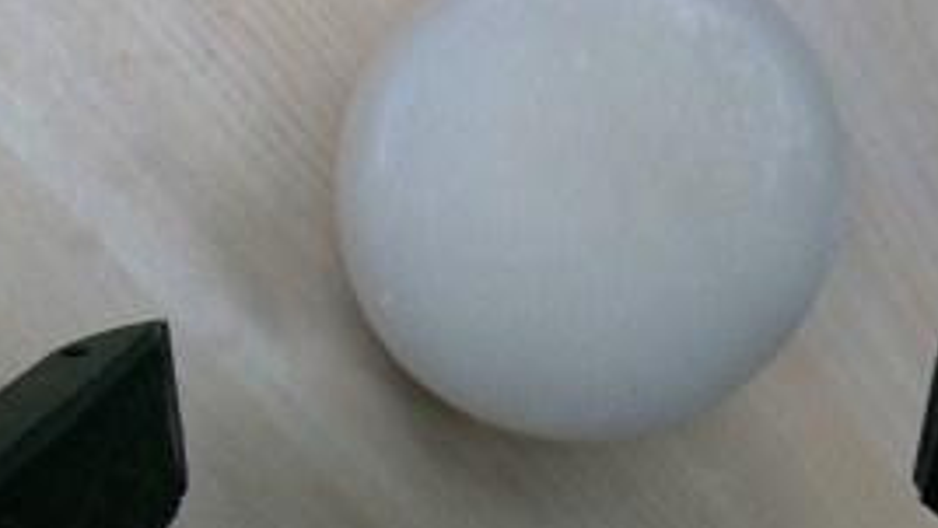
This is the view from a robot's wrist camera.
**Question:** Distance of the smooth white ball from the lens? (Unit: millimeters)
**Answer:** It's about 92 mm away.

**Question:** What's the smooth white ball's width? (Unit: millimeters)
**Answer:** Just about 64 mm.

